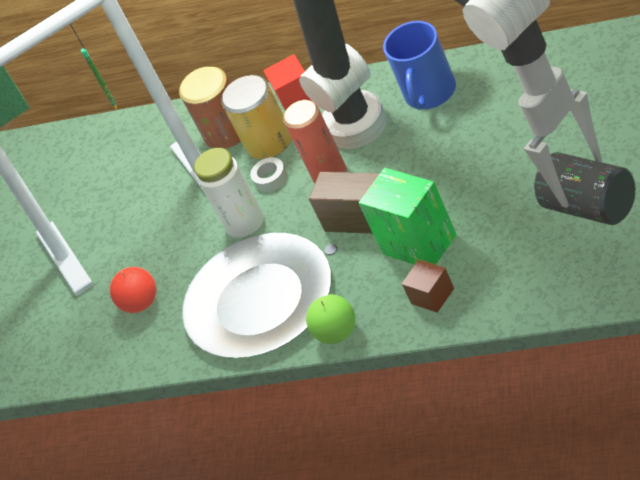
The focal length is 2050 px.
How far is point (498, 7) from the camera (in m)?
2.358
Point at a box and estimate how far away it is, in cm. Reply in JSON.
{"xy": [407, 217], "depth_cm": 270.3}
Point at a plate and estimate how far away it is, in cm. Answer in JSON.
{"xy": [255, 294], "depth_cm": 285.4}
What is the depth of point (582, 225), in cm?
274.5
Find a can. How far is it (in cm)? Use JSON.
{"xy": [256, 117], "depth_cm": 296.3}
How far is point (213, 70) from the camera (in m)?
3.027
